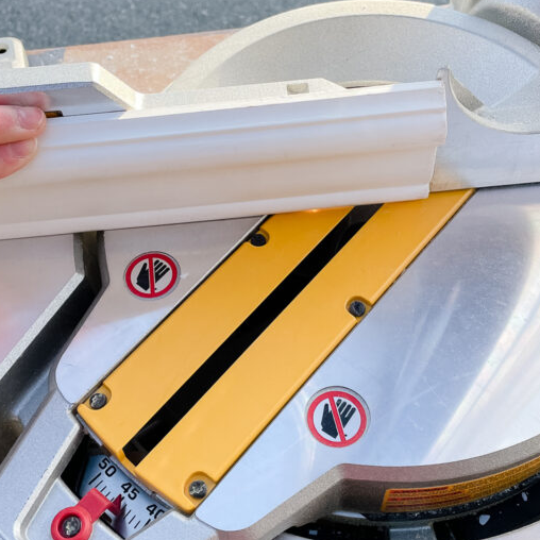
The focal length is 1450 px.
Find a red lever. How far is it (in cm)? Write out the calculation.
Pixel: (83, 519)
Endpoints: (53, 539), (120, 495)
Apparent size = √((120 - 53)² + (539 - 495)²) = 80 px
Physical size ≈ 3.7 cm
Distance from the camera = focal length × physical size / apparent size = 1450 × 3.7 / 80 = 67.1 cm
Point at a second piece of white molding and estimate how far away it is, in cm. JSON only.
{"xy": [204, 163], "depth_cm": 69.2}
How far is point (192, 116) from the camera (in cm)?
68.3
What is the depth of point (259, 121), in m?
0.680
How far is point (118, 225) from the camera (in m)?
0.730
